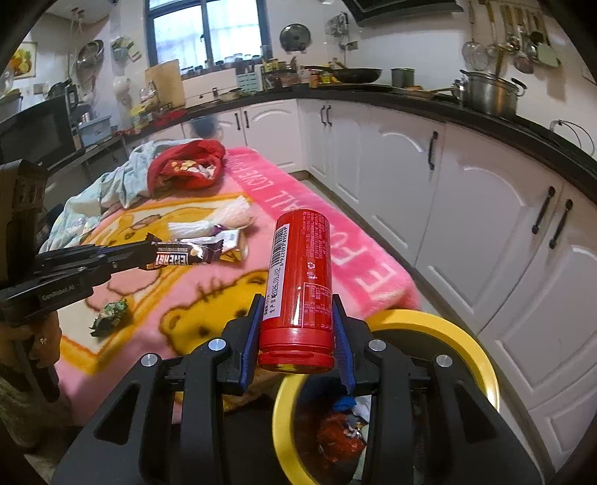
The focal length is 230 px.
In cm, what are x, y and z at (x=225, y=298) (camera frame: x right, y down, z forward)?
(-8.6, 6.4, 26.2)

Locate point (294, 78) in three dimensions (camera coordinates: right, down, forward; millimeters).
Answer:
(-21, -1480, 1642)

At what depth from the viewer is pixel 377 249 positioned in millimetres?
305

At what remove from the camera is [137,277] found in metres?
0.30

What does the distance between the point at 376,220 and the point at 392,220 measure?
133mm

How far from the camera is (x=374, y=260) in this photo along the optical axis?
28.9cm

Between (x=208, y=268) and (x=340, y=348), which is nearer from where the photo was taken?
(x=340, y=348)

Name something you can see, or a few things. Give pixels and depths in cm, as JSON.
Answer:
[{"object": "table", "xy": [377, 279], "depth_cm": 26.5}, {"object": "crumpled green wrapper", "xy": [110, 316], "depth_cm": 21.4}, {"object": "red can", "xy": [299, 288], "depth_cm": 10.2}, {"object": "yellow bin", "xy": [440, 328], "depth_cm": 24.2}, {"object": "white cabinets", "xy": [484, 231], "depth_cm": 48.2}]

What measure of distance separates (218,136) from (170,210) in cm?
115.5

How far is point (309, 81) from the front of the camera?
1.67 meters

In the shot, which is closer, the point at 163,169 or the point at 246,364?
the point at 246,364

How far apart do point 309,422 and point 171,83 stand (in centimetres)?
227.2

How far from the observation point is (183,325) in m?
0.23

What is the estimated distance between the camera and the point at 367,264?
0.935 ft

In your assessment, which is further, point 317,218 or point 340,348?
point 317,218

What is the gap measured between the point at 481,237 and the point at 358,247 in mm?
481

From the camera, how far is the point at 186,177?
0.51 meters

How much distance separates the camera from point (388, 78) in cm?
114.8
